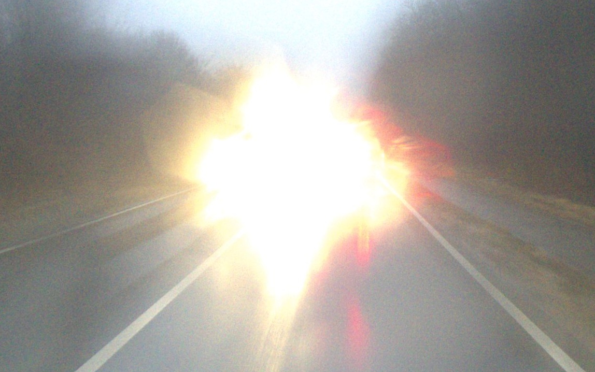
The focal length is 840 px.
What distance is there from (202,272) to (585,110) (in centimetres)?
2698

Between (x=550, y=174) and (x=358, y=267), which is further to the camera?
(x=550, y=174)

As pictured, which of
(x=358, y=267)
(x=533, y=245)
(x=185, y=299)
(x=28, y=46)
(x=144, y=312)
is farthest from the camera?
(x=28, y=46)

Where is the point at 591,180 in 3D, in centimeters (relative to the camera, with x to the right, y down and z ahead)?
(1126, -20, 3145)

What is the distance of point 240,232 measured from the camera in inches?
545

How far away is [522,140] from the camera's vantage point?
42241 mm

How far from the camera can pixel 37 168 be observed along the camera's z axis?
1219 inches

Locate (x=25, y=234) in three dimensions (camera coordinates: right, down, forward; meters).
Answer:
(-4.99, 0.85, 15.88)

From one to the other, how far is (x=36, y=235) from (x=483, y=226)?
8.25 meters

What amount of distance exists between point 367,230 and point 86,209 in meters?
6.90

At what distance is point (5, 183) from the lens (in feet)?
98.7

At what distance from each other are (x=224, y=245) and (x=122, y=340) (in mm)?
5764

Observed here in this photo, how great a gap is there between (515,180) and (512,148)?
296 cm

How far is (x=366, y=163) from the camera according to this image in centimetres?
2139

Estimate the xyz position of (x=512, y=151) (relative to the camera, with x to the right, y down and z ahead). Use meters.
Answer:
(12.22, -1.84, 46.86)

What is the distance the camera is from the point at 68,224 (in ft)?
57.4

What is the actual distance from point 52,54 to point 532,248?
25.2 meters

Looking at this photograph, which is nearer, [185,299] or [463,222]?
[185,299]

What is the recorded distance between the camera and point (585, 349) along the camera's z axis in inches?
261

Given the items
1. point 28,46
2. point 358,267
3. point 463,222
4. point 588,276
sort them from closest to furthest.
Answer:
point 588,276 < point 463,222 < point 358,267 < point 28,46

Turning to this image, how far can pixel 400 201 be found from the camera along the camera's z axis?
69.7 ft

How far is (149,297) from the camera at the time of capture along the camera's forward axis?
804cm

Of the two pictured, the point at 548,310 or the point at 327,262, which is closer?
the point at 548,310
